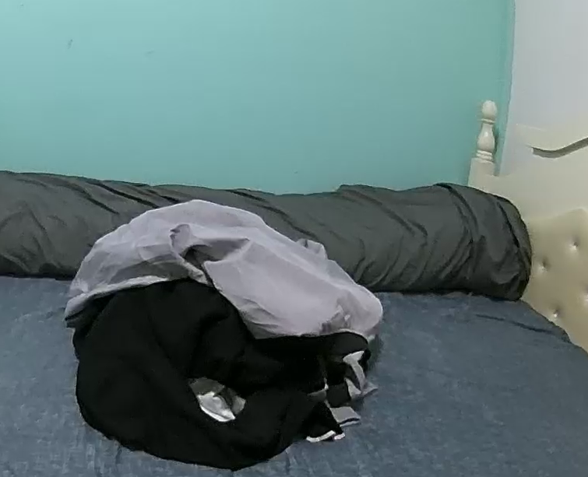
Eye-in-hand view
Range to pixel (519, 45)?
Close to 1.420 m.
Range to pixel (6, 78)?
Close to 1.096 m.
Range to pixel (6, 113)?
Close to 1.121 m.
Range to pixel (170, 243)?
Close to 0.700 m.
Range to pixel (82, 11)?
Close to 1.115 m.
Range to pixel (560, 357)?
Close to 1.017 m.
